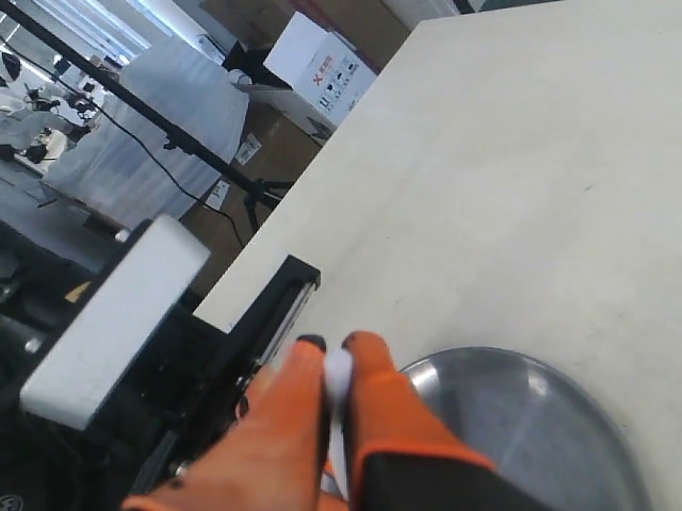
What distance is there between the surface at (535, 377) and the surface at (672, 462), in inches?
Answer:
I'd say 3.7 in.
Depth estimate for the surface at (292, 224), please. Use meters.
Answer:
It's roughly 0.800 m from the lens.
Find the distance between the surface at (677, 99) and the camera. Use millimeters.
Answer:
436 mm or so.
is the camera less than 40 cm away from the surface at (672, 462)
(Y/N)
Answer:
Y
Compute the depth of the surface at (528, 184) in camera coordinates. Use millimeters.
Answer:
Approximately 499 mm.
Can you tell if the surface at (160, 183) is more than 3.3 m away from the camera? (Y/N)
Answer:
N
